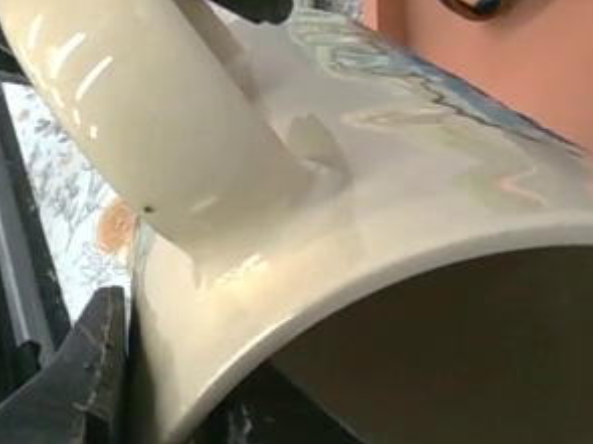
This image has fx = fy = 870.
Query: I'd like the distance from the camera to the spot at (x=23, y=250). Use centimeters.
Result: 55.8 centimeters
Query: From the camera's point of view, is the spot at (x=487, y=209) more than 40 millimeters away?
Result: yes
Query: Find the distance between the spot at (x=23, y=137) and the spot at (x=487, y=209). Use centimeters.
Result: 58.5 centimeters
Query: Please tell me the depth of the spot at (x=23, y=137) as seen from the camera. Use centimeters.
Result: 63.0 centimeters
